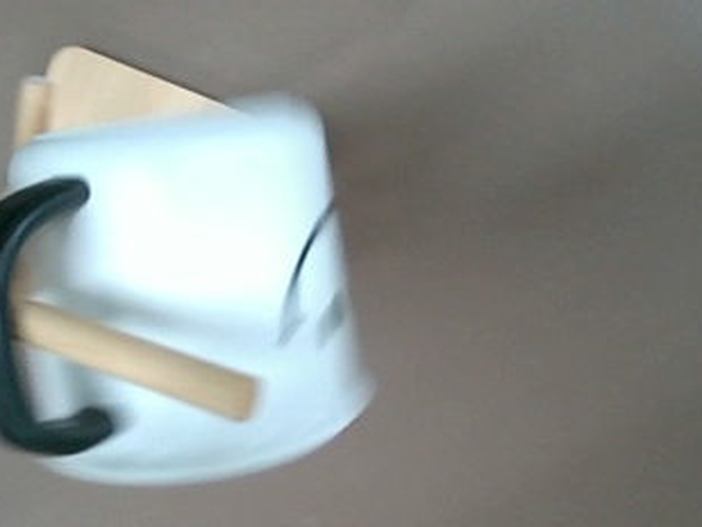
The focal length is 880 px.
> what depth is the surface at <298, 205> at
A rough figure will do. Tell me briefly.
The camera is 9 in from the surface at <298, 205>.
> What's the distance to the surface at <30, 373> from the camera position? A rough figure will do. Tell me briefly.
Estimated at 8 in.
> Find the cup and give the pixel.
<203, 275>
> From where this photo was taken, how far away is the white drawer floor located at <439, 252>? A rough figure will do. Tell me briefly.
I'd need a view that shows the white drawer floor, and this one doesn't.
